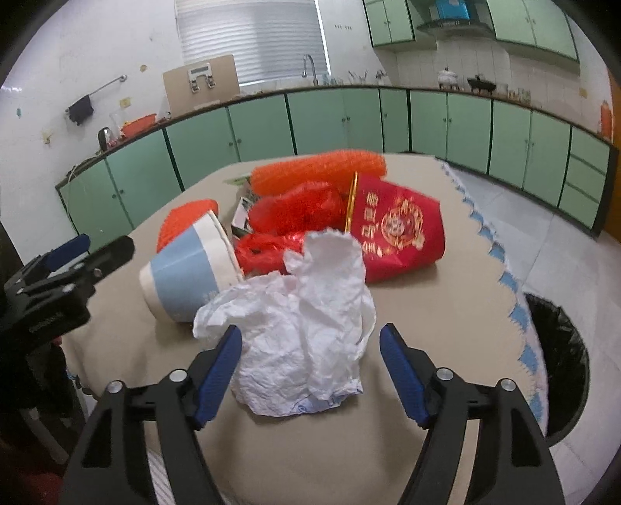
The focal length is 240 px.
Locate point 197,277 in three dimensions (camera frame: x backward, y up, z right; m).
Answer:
(-0.153, -0.009, -0.080)

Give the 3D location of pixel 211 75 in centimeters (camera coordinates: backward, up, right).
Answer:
(-119.6, 135.9, -72.4)

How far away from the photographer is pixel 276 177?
0.703 ft

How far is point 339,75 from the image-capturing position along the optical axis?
1.901 metres

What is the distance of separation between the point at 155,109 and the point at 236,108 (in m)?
0.800

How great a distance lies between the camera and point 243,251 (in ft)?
0.537

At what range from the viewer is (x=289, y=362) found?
106 mm

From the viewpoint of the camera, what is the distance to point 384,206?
18.4 centimetres

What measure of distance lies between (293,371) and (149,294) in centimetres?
12.2

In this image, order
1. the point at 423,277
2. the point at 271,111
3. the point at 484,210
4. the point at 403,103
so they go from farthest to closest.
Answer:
the point at 403,103
the point at 271,111
the point at 484,210
the point at 423,277

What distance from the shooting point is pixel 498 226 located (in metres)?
1.033

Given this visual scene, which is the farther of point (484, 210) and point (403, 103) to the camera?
point (403, 103)

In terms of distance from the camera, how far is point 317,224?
7.44 inches

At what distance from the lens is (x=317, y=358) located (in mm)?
104

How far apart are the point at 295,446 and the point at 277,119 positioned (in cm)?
177.0

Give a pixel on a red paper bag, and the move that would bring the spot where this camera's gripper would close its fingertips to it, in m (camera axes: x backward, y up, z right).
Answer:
[400, 229], offset (-0.045, 0.063, 0.067)

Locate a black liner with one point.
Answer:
(559, 361)

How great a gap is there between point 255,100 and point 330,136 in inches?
26.45

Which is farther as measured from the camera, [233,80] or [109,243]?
[233,80]
